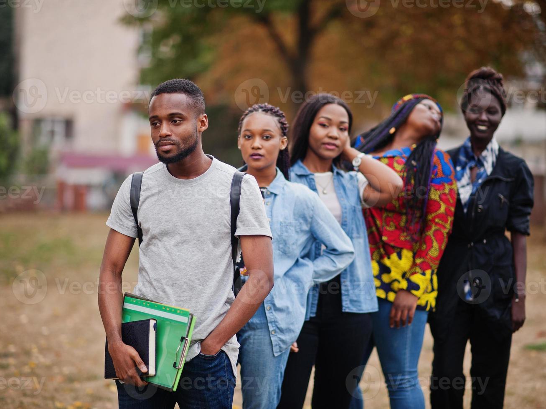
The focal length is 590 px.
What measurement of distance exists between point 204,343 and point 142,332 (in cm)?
27

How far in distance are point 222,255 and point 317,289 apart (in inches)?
40.1

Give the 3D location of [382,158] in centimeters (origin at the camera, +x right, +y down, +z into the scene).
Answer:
(72, -30, 386)

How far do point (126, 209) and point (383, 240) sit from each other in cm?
177

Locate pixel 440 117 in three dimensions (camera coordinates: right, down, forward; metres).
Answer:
(1.14, -0.59, 3.99)

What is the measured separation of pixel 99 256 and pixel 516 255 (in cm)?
1109

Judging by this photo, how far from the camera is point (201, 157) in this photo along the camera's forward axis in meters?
2.68

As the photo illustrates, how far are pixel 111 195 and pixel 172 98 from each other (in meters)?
25.6

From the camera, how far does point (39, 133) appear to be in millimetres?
30502

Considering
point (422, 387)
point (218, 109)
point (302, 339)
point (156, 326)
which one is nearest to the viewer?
point (156, 326)

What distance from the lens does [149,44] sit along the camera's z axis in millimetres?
20861

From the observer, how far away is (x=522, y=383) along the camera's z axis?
576 centimetres

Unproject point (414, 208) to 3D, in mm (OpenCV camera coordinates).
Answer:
(903, 28, 3765)

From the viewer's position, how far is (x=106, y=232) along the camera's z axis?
18.1 m

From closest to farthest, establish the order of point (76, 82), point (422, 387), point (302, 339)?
point (302, 339), point (422, 387), point (76, 82)

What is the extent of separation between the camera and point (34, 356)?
261 inches

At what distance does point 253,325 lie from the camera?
3.10 m

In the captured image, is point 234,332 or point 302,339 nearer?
point 234,332

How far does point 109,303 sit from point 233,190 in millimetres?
742

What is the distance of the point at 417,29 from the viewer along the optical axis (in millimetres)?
14474

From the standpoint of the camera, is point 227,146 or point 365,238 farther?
point 227,146

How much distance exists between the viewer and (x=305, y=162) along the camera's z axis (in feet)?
12.5

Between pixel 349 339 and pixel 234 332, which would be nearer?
pixel 234 332
